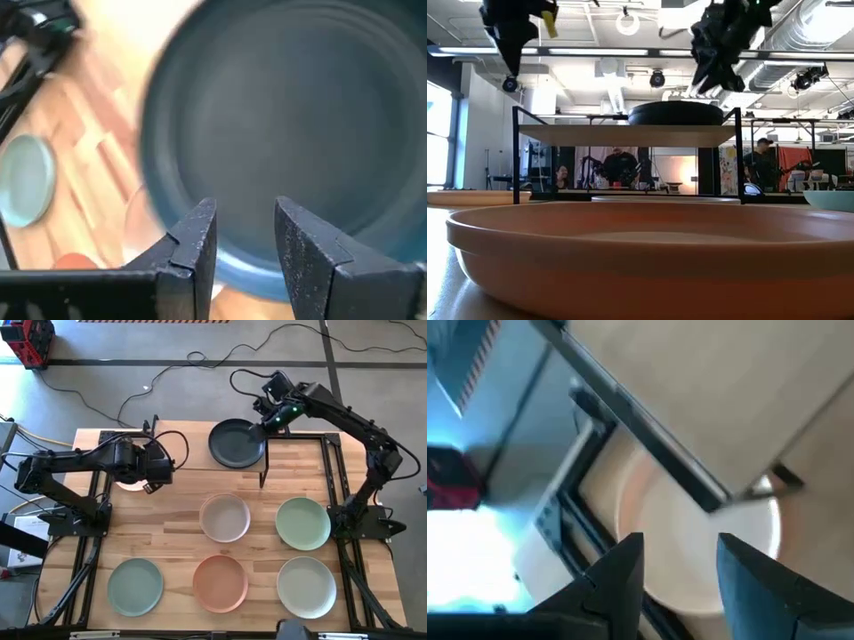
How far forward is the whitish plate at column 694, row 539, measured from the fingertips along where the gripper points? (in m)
It's 0.229 metres.
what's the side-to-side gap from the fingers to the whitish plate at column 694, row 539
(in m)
0.033 metres to the right.
